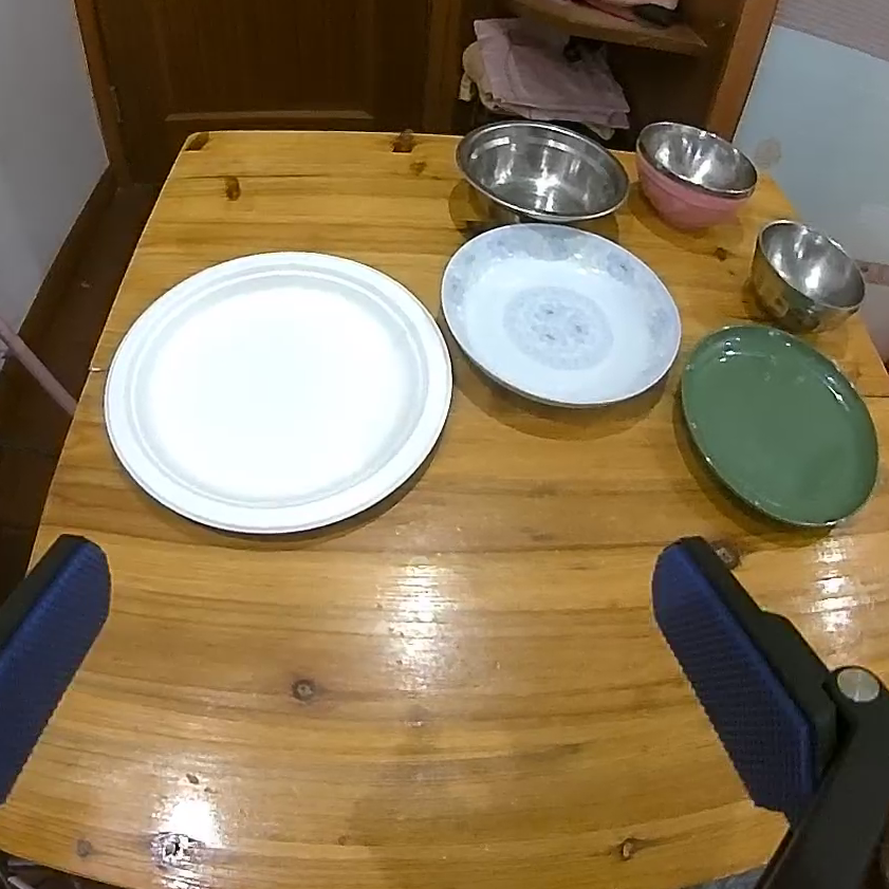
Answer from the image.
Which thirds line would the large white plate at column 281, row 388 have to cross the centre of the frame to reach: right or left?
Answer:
Right.
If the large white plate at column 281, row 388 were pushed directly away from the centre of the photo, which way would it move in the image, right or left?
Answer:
Left.
